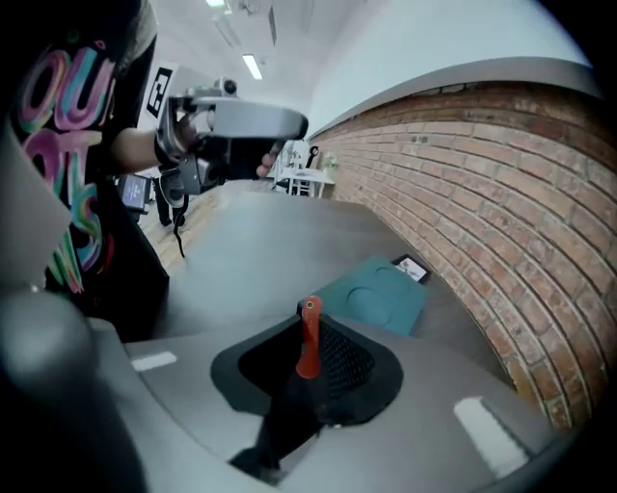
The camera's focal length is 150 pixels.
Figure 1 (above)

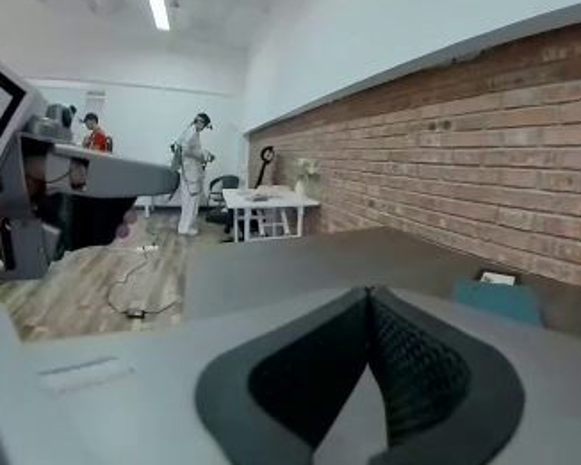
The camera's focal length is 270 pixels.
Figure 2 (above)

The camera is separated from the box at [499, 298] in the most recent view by 38.4 cm.
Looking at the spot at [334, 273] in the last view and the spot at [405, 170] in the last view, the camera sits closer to the spot at [334, 273] in the last view.
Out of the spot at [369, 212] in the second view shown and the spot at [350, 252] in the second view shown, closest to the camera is the spot at [350, 252] in the second view shown.
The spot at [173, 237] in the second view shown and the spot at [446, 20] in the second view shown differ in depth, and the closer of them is the spot at [446, 20] in the second view shown.
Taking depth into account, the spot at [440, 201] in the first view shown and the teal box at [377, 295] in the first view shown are 46.7 cm apart.
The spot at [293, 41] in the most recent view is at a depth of 191.4 cm.
